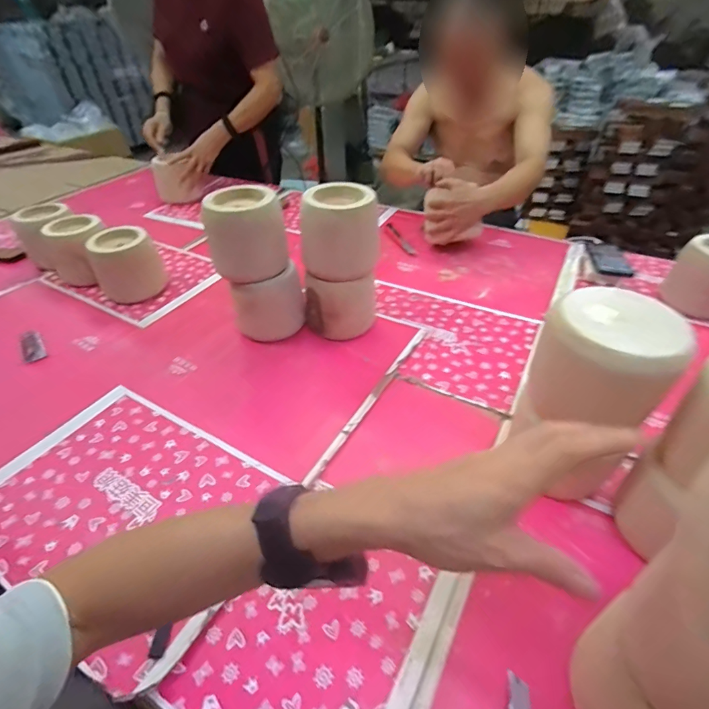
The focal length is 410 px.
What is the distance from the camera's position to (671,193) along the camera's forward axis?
81.19 inches

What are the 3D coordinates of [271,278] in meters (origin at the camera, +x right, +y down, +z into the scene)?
(-0.152, -0.140, 0.760)

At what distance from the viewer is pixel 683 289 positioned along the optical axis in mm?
860

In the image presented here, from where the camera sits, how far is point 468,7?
1135mm

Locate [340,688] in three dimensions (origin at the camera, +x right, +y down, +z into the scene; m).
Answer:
(-0.014, 0.333, 0.412)

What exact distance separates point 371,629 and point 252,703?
13.4cm

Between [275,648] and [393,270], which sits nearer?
[275,648]

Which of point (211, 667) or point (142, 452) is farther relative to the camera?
point (142, 452)

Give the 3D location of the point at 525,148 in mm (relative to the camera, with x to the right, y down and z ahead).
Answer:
(474, -572, 1147)

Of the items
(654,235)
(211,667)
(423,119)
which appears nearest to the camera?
(211,667)

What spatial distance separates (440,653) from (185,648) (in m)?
0.266

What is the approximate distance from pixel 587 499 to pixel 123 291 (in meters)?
1.129

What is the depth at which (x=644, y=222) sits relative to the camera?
2150 mm

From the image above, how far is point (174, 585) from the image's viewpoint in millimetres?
259

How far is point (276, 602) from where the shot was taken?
1.539 feet

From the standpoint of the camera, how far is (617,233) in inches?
87.26

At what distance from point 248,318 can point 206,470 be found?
0.301 metres

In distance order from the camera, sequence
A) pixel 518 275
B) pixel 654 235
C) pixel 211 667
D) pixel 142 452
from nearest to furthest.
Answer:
pixel 211 667, pixel 142 452, pixel 518 275, pixel 654 235

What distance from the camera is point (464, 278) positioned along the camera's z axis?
1008mm

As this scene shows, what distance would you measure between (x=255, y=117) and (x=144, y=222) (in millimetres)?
503

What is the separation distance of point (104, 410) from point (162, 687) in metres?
0.433

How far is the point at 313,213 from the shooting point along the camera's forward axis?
667mm

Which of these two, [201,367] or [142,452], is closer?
[142,452]
